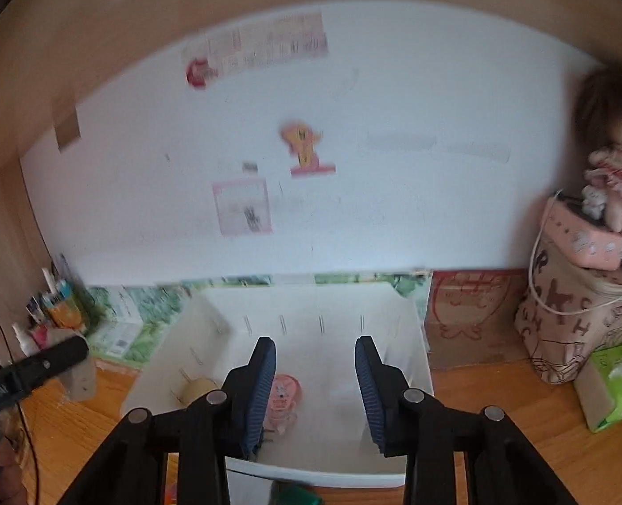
the camera and pixel (x=375, y=409) more than 40 millimetres apart?
yes
How far from the camera would you say pixel (x=349, y=194) is? In millimeters, please. Digits only.
308
For this image, determine the depth of pixel (x=483, y=267). In millimeters, please. Digits only.
325
For this photo, is pixel (x=312, y=278) or pixel (x=226, y=132) closer to the camera?
pixel (x=226, y=132)
Report the point-to-point distance between pixel (x=483, y=267) and pixel (x=226, y=132). In millimeters, please. Digits only.
374
Give me the range from the camera to pixel (x=537, y=391). In millimeters, please. Digits only.
232
What's the range from the camera to pixel (x=174, y=282)? In millimeters, please. Digits only.
406
Distance between pixel (x=174, y=282) and pixel (x=349, y=194) please
In millimeters, please. Digits only.
305
